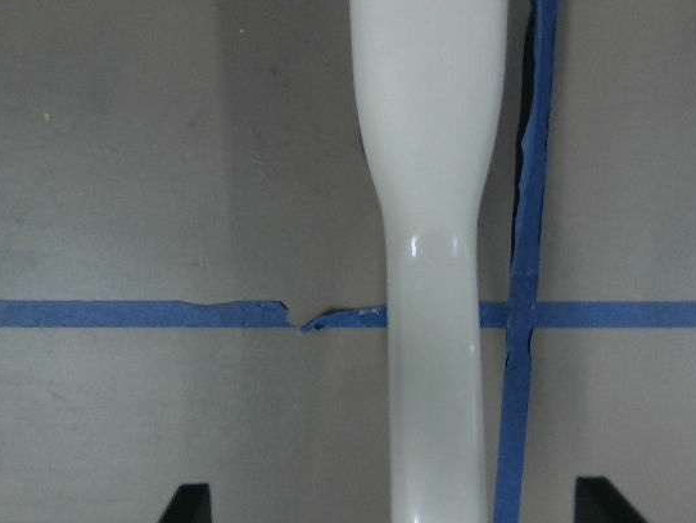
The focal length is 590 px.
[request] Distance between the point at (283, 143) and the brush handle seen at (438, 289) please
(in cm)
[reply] 8.4 cm
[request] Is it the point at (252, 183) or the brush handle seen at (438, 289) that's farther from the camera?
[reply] The point at (252, 183)
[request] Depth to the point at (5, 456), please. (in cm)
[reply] 22.4 cm
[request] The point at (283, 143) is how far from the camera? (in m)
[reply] 0.200 m
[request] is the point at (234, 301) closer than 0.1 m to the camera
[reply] No
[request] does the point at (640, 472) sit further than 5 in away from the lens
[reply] Yes
